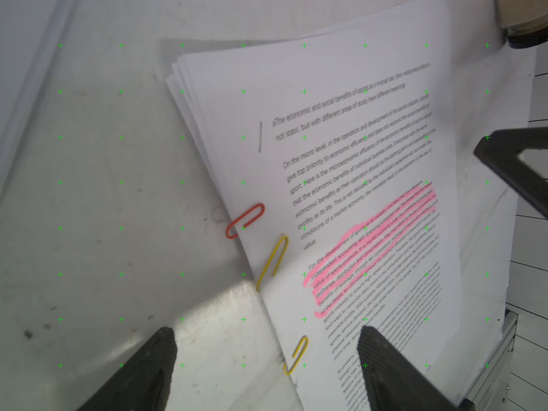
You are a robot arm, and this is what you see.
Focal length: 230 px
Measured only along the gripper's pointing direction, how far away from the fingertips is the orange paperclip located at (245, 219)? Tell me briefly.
Roughly 3.0 centimetres ahead of the tips.
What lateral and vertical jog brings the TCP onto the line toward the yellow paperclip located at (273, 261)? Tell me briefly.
Adjust 0.7 centimetres right and 1.1 centimetres up.
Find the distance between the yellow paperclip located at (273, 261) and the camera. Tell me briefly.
Roughly 11.9 centimetres from the viewpoint.
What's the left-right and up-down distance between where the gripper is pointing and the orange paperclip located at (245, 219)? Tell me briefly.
Adjust 0.7 centimetres left and 3.5 centimetres up.
